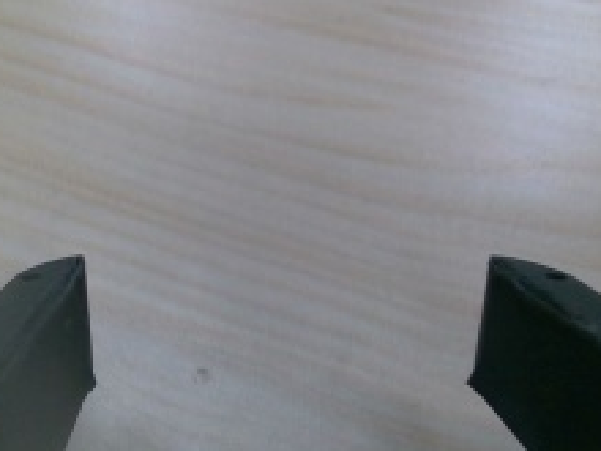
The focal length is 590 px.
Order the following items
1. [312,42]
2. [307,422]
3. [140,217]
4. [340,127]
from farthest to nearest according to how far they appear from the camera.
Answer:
[312,42] → [340,127] → [140,217] → [307,422]

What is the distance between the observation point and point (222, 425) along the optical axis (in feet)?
0.407

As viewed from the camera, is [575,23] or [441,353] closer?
[441,353]

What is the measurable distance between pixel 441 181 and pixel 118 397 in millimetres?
102

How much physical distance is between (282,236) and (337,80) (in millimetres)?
61

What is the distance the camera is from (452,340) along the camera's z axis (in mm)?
141

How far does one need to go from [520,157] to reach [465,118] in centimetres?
1.9

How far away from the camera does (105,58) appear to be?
18.7 cm

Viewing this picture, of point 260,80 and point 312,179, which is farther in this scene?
point 260,80

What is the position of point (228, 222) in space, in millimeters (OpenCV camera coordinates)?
(-19, -1, 154)

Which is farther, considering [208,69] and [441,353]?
[208,69]

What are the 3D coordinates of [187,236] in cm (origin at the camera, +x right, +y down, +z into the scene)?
(-2.9, 0.3, 15.1)

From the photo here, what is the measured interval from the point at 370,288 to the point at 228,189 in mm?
46

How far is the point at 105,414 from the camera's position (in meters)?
0.122

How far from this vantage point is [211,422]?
0.124 m

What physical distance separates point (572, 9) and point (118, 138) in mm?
161

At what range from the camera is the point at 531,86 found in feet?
0.637

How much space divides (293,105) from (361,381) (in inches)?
3.43

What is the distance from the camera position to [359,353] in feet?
0.448

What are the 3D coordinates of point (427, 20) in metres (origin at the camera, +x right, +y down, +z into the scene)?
(0.042, -0.069, 0.209)

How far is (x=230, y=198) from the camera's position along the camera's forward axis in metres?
0.159

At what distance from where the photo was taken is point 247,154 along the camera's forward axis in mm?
169

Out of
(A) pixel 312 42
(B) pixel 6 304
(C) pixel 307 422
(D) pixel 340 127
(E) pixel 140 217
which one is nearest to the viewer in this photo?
(B) pixel 6 304
